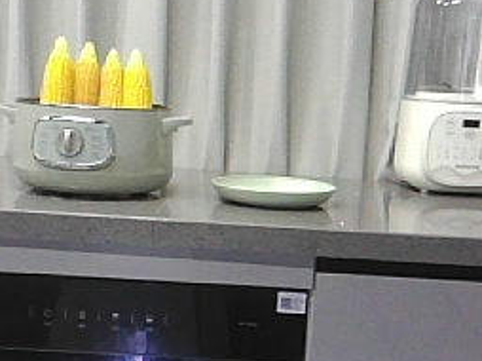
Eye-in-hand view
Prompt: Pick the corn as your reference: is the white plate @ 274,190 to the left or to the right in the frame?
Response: right

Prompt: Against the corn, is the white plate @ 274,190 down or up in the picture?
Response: down

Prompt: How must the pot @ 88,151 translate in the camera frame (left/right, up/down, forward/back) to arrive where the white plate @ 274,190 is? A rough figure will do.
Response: right by 27 centimetres, down by 5 centimetres and forward by 5 centimetres

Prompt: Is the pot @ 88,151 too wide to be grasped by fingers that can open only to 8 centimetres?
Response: yes

